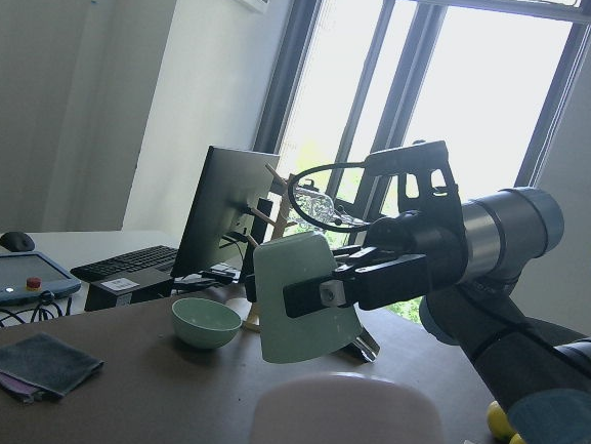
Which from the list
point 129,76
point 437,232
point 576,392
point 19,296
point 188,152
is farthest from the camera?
point 188,152

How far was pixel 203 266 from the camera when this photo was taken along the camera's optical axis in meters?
1.225

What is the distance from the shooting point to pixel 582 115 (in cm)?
204.0

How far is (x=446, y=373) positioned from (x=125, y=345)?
0.703m

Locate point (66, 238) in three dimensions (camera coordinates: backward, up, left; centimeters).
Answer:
(-153.5, -5.2, 73.2)

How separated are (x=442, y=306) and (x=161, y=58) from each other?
6.876 ft

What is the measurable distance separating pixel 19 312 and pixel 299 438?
1073 mm

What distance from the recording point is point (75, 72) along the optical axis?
233.0cm

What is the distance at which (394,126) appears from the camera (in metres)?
2.783

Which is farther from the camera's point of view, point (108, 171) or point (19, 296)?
point (108, 171)

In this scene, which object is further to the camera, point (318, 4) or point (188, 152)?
point (318, 4)

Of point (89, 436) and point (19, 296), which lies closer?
point (89, 436)

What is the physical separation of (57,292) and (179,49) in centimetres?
157.4

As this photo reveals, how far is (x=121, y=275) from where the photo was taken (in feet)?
3.976

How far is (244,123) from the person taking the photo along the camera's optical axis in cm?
302.9

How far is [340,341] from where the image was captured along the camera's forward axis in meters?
0.330

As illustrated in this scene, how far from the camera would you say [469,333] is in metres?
0.476

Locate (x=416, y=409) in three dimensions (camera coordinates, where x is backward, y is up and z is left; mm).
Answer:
(-131, -52, -33)

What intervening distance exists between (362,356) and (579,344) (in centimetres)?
60.0

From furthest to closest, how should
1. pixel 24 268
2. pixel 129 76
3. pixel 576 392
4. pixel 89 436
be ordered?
pixel 129 76
pixel 24 268
pixel 89 436
pixel 576 392

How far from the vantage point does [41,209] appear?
8.196ft

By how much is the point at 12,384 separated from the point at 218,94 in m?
2.277

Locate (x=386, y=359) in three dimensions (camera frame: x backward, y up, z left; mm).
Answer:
(-1068, -308, -205)
